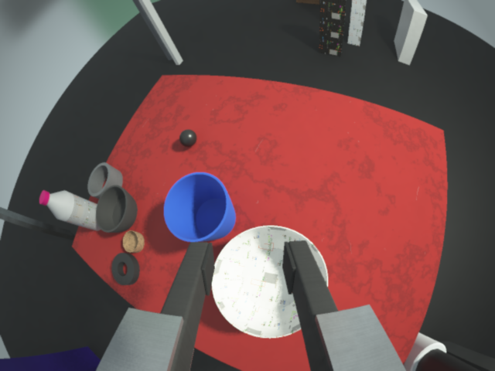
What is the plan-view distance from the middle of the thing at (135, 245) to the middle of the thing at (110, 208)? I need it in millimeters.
85 millimetres
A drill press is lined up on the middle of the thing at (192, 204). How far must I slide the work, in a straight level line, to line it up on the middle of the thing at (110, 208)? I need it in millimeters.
237 millimetres
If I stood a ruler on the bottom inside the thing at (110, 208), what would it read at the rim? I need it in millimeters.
46 millimetres
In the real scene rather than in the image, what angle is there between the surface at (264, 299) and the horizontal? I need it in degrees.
0 deg
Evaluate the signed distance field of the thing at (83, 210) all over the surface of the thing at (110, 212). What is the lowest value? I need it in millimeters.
14 millimetres
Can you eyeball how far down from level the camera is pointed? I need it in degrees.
66 deg
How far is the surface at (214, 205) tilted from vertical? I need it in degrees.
90 deg
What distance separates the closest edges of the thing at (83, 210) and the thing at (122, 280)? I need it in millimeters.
105 millimetres
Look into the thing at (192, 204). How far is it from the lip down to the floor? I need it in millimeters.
87 millimetres
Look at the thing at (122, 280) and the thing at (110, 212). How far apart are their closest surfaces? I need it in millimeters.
46 millimetres
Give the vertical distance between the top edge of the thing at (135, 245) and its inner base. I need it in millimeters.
16 millimetres
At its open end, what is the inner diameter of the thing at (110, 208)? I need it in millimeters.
101 millimetres
